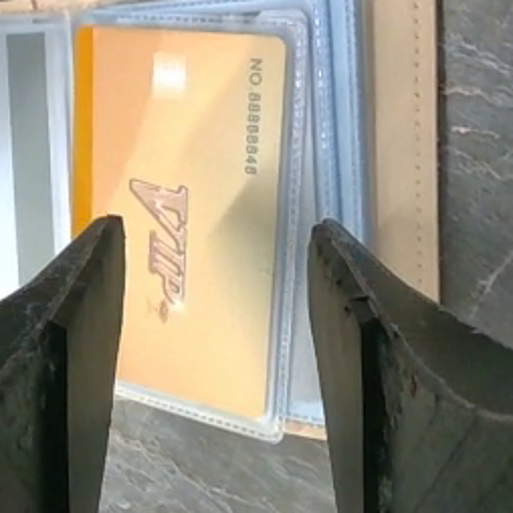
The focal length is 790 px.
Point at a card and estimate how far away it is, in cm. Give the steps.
Position in the image: (180, 110)
Opposite edges: (170, 398), (183, 31)
Size in pixels = sqrt((183 - 170)**2 + (398 - 31)**2) = 367 px
Physical size ~ 8.8 cm
Distance from the camera = focal length * physical size / size in pixels = 790 * 8.8 / 367 = 18.9 cm
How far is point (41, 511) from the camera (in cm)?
7.8
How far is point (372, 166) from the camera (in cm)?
16.8
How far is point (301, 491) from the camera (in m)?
0.187
